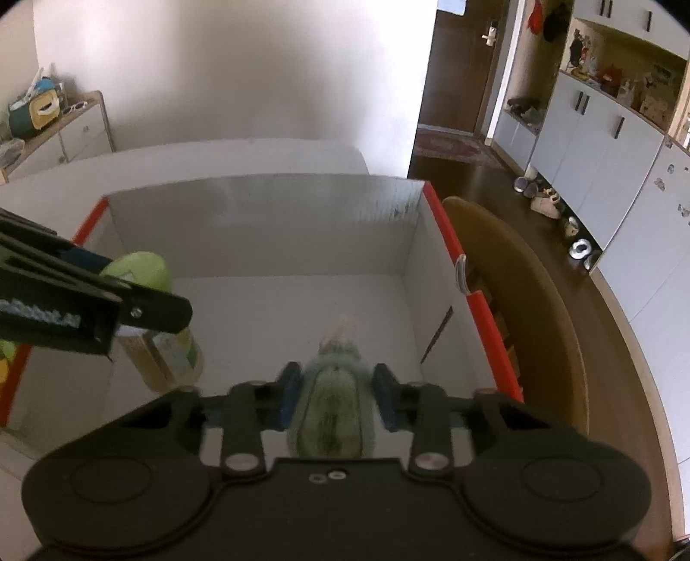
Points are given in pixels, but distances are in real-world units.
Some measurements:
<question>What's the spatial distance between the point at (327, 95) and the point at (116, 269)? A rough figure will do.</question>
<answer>Approx. 114cm.</answer>
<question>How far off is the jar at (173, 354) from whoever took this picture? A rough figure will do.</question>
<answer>Approx. 17cm.</answer>
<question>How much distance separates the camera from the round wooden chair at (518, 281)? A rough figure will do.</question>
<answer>Approx. 32cm.</answer>
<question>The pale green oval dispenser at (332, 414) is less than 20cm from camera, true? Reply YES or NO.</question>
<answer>YES.</answer>
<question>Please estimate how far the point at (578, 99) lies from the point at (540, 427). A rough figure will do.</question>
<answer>Approx. 226cm.</answer>
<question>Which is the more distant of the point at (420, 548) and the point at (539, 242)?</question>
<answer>The point at (539, 242).</answer>
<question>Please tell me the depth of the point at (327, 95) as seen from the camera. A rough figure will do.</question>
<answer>Approx. 101cm.</answer>
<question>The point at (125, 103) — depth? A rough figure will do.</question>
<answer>Approx. 90cm.</answer>
